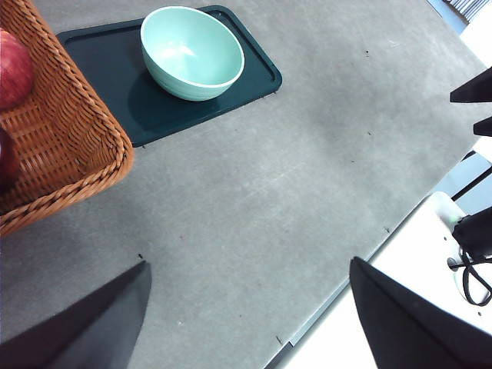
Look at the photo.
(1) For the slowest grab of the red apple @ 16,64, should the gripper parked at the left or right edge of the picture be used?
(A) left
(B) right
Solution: B
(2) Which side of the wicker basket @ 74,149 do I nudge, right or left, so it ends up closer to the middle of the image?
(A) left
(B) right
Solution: A
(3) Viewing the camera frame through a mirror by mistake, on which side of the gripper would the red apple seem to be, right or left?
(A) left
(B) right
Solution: B
